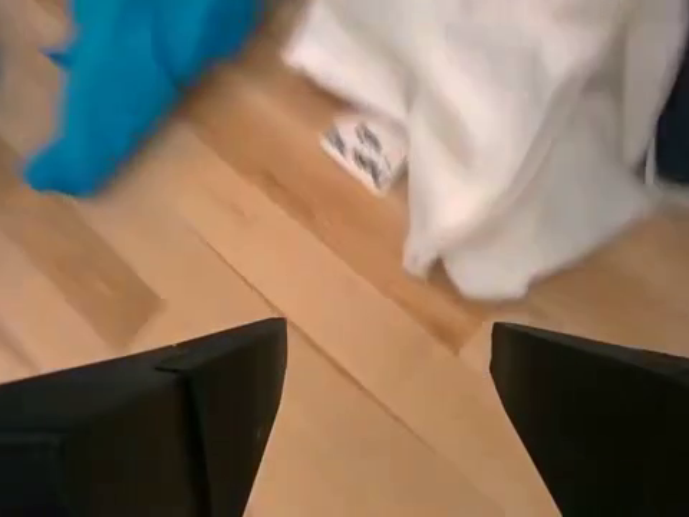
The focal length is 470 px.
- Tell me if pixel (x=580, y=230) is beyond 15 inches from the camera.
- Nope
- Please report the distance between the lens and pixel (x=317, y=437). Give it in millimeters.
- It's 246 millimeters away.
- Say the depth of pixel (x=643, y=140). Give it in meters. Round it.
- 0.21 meters or so.
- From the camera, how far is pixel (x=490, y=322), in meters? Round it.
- It's 0.23 meters away.
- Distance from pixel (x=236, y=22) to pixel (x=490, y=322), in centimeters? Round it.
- Around 22 centimeters.
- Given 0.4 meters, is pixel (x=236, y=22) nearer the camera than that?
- Yep
